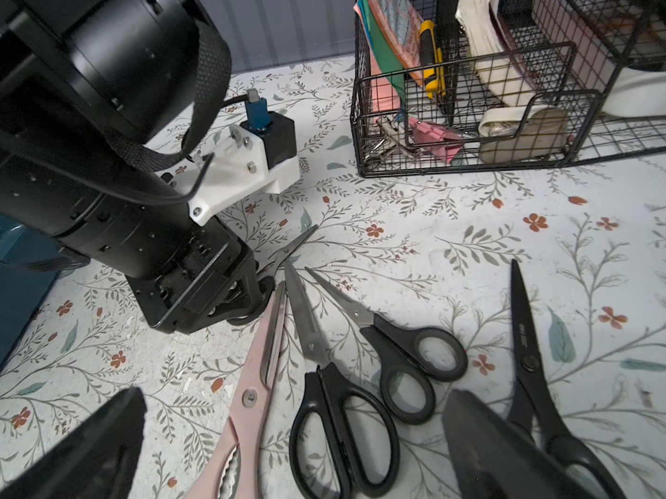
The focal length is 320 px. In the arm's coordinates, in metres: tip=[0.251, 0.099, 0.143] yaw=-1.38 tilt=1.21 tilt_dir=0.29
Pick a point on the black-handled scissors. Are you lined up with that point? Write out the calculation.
Black-handled scissors: pixel (394, 342)
Spot straight below the gripper: (352, 468)
Error right in the image ≈ 0.037 m
Error up in the image ≈ 0.069 m
Image right, in the arm's axes = (cos(yaw), sin(yaw)) = (cos(-1.38), sin(-1.38)) = (0.190, -0.982)
Image up, in the arm's axes = (-sin(yaw), cos(yaw)) = (0.982, 0.190)
Move = error right × image right + error up × image up = 0.037 × (0.190, -0.982) + 0.069 × (0.982, 0.190) = (0.075, -0.023) m
Target = tip + move = (0.251, 0.099) + (0.075, -0.023) = (0.326, 0.076) m
Distance to move = √(0.075² + (-0.023)²) = 0.078 m
Lined up (within 0.02 m)? 0.078 ≥ 0.02, so no
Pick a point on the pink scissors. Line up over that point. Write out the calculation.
Pink scissors: pixel (243, 428)
Spot straight below the gripper: (352, 468)
Error right in the image ≈ -0.073 m
Error up in the image ≈ 0.023 m
Image right, in the arm's axes = (cos(yaw), sin(yaw)) = (cos(-1.38), sin(-1.38)) = (0.190, -0.982)
Image up, in the arm's axes = (-sin(yaw), cos(yaw)) = (0.982, 0.190)
Move = error right × image right + error up × image up = -0.073 × (0.190, -0.982) + 0.023 × (0.982, 0.190) = (0.009, 0.076) m
Target = tip + move = (0.251, 0.099) + (0.009, 0.076) = (0.260, 0.175) m
Distance to move = √(0.009² + 0.076²) = 0.077 m
Lined up already (within 0.02 m)? 0.077 ≥ 0.02, so no
